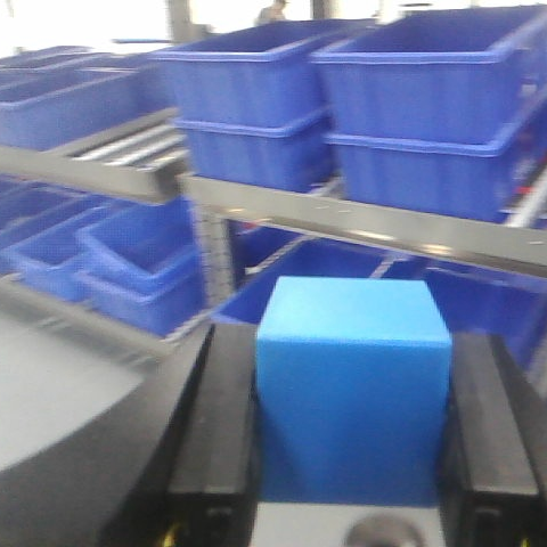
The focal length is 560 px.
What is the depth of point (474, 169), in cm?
101.0
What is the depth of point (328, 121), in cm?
119.6
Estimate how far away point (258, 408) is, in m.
0.094
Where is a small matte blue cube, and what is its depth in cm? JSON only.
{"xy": [353, 352], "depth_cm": 9.1}
